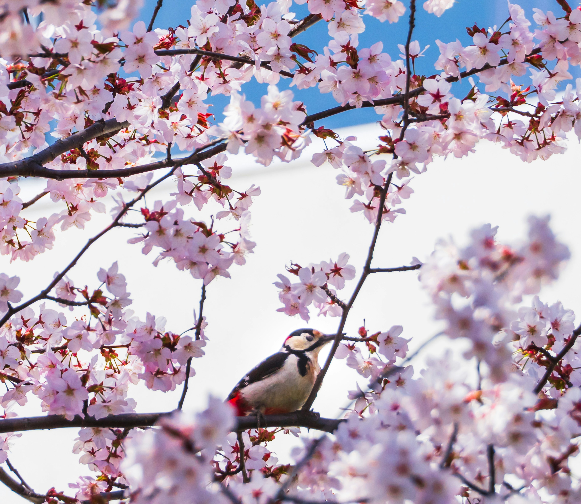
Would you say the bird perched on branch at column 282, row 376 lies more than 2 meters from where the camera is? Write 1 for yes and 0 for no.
0
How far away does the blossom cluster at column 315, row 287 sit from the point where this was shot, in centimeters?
86.9
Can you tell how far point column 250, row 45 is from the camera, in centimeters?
95.3
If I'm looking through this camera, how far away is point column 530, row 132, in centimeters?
96.1
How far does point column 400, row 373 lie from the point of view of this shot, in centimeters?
89.1
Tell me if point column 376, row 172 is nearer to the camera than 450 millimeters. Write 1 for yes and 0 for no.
0
